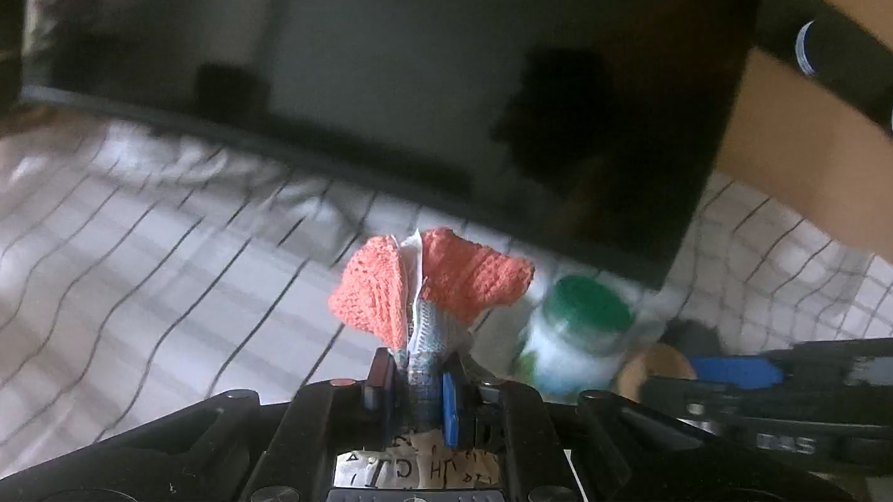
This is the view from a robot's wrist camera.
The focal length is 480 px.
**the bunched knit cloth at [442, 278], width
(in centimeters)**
3.6 centimeters

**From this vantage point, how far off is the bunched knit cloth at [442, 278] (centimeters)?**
15.4 centimeters

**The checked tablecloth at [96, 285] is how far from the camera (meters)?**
0.290 meters

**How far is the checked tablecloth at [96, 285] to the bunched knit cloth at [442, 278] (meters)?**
0.277 meters

